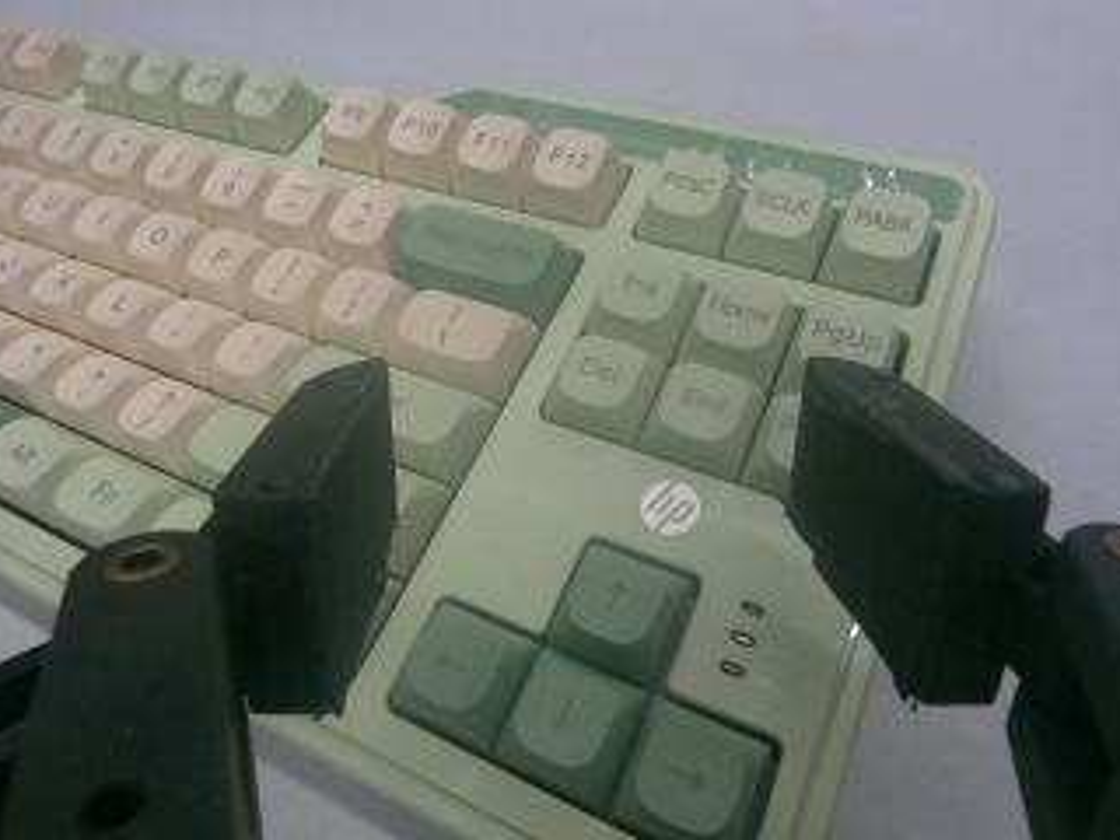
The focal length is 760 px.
Q: Could you tell me how long the Backspace key at (484, 253) is in the real world (cm)? No need to be exact.
A: 4 cm.
Q: distance from camera to the arrow keys at (572, 673) (cm)? No need to be exact.
A: 11 cm.
Q: Tell me the distance from the camera to the white logo at (670, 509). Report lengths in cm. No need to be exact.
A: 13 cm.
